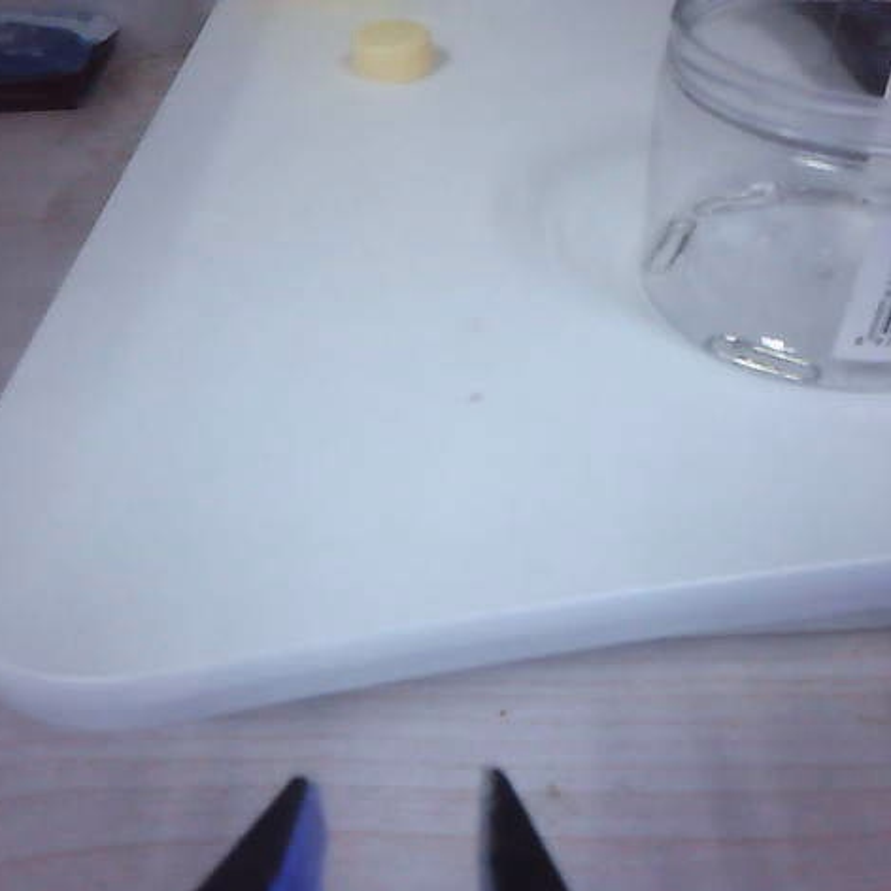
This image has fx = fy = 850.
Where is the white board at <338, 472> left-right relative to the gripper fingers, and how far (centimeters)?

left: 2.6

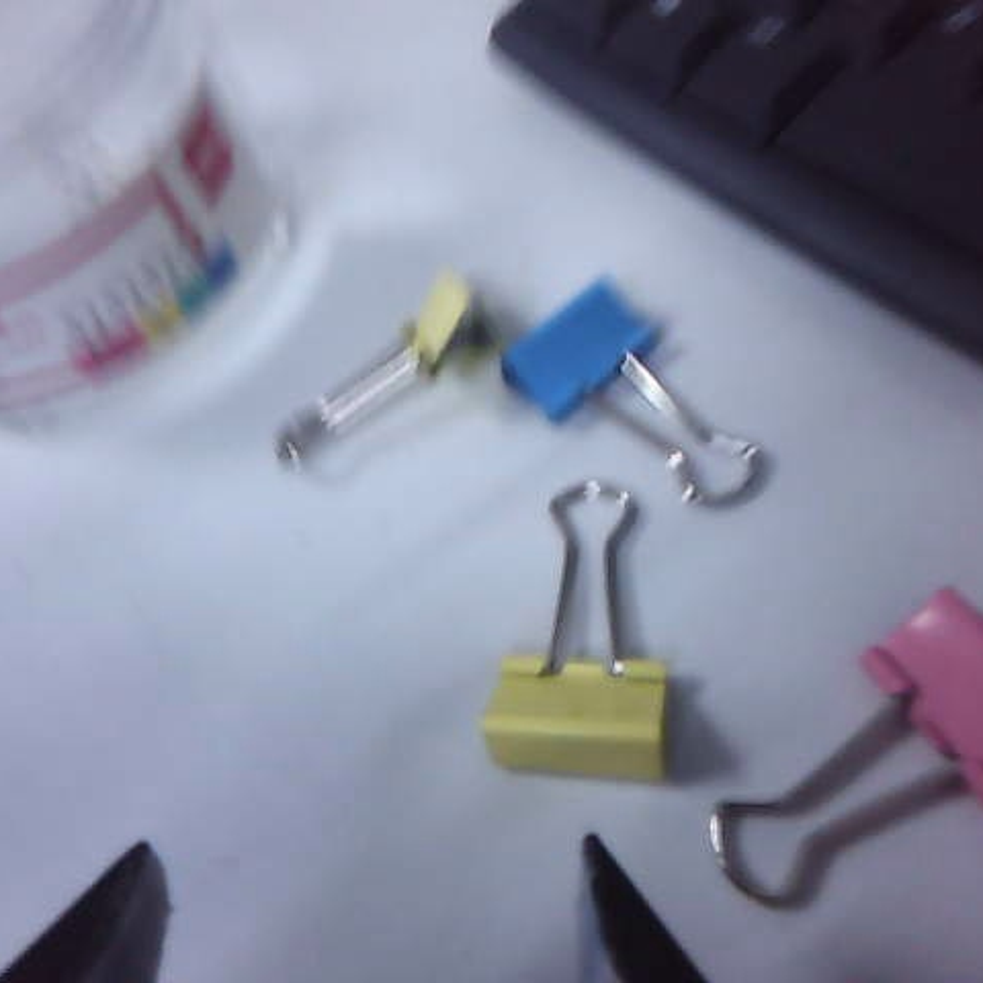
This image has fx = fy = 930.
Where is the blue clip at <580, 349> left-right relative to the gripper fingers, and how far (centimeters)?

right: 2.8

